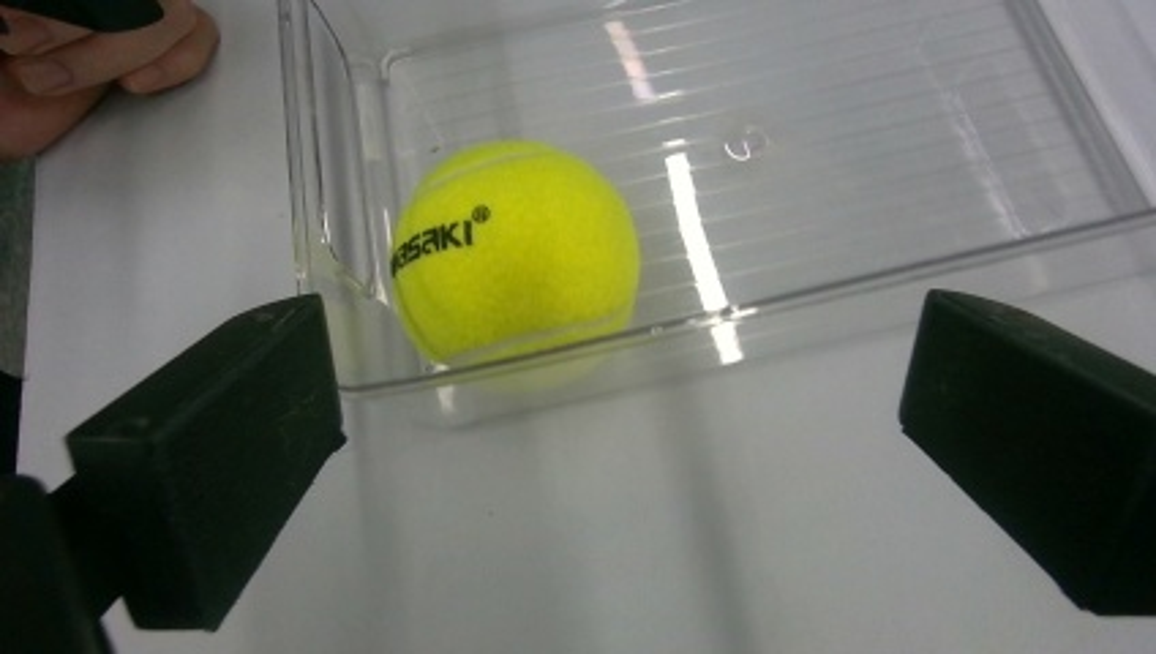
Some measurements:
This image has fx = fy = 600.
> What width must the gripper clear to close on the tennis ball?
5.9 centimetres
